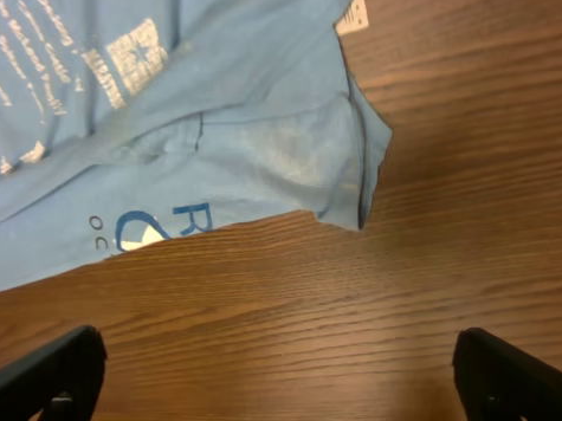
lateral correction for the small white tag @ (x=354, y=23):
right
gripper-frame vertical shift to the small white tag @ (x=354, y=23) (cm; count up as positive):
+7.7
fingertip plane to the small white tag @ (x=354, y=23) (cm):
20.7
